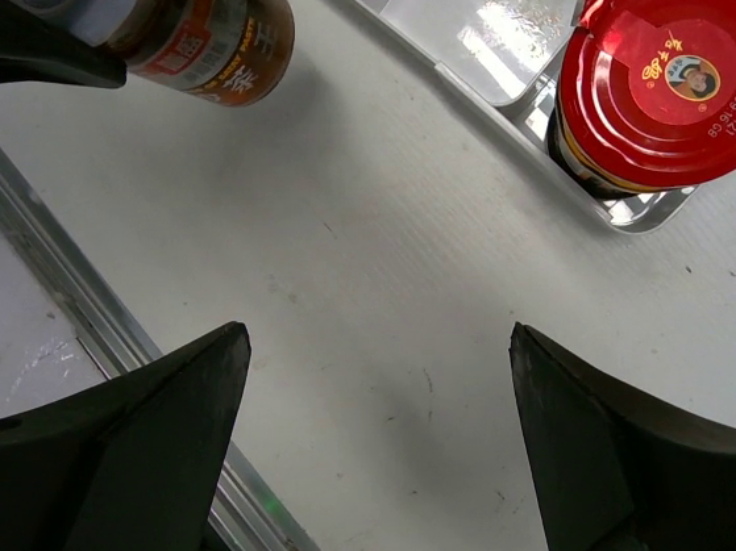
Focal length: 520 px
For the tray near x=481, y=17, what's the left/right correction for the gripper? Answer: right by 2.0 inches
Which direction and how far sideways to align the fingertips with the jar near x=196, y=24? Answer: left by 2.7 inches
How far in front of the end effector tip, along its axis, is the jar near x=196, y=24? Answer: 4.3 inches
